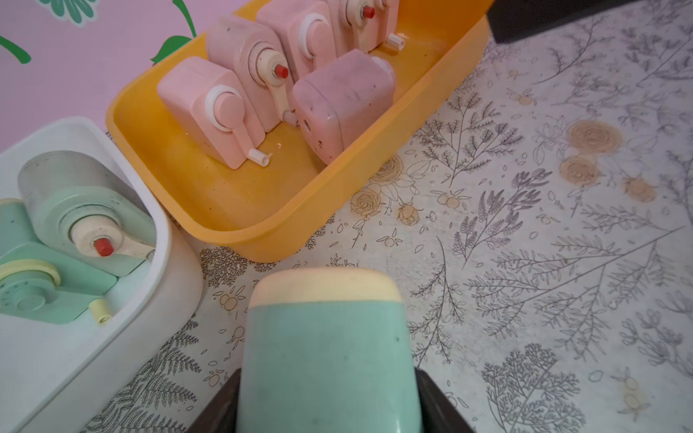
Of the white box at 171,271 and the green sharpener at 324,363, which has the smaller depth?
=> green sharpener
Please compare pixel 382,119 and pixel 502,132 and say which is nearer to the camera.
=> pixel 382,119
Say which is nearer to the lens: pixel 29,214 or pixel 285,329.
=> pixel 285,329
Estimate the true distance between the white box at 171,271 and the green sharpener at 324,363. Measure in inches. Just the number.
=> 5.4
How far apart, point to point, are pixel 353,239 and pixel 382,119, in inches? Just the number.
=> 3.5
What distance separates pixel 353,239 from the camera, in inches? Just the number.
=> 8.5
